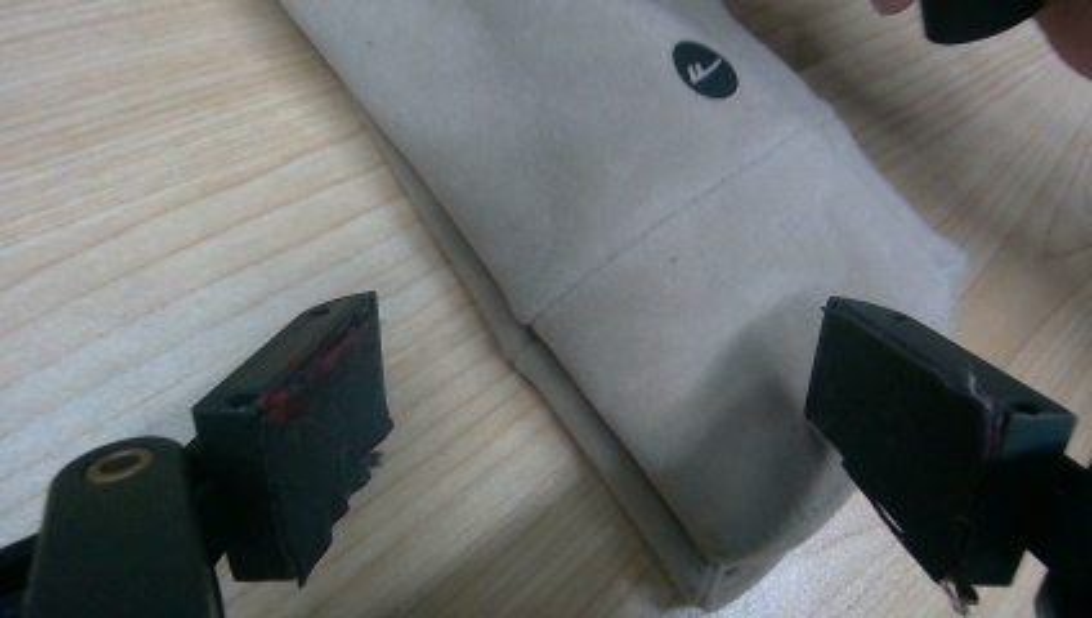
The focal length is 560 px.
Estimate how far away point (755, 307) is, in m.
0.10
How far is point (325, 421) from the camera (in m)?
0.07
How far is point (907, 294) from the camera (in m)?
0.11
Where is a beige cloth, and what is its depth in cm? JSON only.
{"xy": [652, 215], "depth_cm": 9.7}
